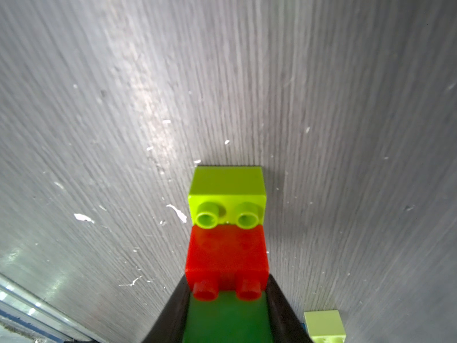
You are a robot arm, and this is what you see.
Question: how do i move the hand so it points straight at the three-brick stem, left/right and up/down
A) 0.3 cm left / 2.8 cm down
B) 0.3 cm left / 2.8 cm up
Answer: B

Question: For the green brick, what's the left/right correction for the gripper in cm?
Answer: 0.3 cm left

